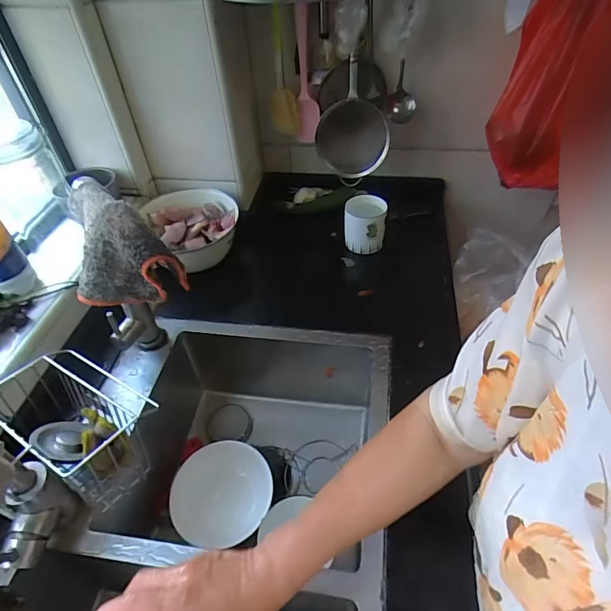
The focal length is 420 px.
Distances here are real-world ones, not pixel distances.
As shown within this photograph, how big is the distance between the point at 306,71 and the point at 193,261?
42.8cm

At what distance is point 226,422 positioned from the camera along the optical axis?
2.514 ft

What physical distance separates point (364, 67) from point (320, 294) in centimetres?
41.7

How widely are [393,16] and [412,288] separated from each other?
1.521 feet

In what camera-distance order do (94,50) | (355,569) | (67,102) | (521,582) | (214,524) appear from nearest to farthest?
(521,582), (355,569), (214,524), (94,50), (67,102)

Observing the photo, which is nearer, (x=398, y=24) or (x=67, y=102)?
(x=398, y=24)

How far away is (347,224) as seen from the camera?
79.1 centimetres

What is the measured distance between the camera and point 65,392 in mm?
578

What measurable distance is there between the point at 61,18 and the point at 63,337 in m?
0.49

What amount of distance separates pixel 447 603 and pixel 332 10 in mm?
840

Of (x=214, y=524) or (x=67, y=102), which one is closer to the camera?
(x=214, y=524)

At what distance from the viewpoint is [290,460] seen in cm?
72.3

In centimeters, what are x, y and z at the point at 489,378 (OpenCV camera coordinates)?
(14.6, 5.7, 33.0)

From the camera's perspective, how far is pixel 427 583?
435 mm

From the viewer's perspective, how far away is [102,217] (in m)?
0.43

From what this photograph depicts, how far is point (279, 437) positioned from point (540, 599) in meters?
0.58

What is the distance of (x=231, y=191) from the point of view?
2.747 feet

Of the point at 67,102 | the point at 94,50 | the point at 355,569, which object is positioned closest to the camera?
the point at 355,569

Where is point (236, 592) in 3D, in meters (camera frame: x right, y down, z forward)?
(-0.057, 0.236, 0.348)

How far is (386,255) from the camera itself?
0.83 m

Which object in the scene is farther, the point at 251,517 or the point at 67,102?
the point at 67,102

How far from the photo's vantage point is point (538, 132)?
64.9 centimetres

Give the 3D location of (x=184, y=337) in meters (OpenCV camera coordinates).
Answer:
(-0.203, 0.053, 0.707)
